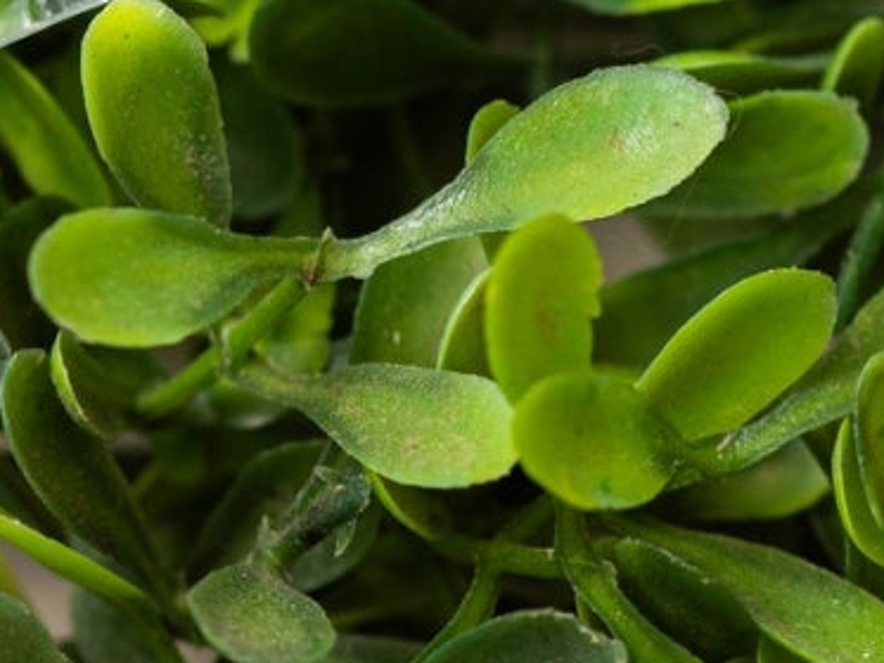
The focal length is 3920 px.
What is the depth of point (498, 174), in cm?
20.2
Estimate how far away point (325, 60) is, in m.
0.228
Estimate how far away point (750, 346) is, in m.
0.200
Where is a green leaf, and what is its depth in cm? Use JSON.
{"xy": [560, 159], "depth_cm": 20.0}
